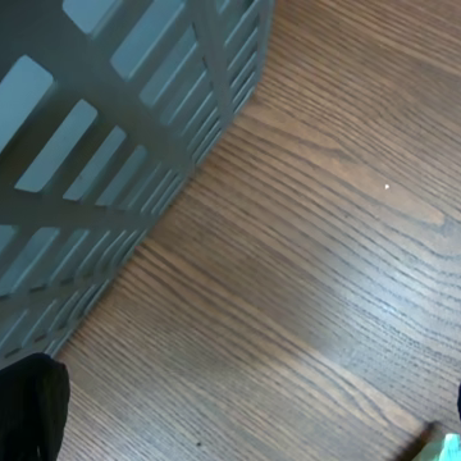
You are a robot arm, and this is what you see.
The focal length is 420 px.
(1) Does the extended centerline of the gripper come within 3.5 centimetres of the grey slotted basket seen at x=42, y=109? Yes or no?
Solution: No
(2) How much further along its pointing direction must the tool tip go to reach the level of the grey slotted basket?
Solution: 2.8 centimetres
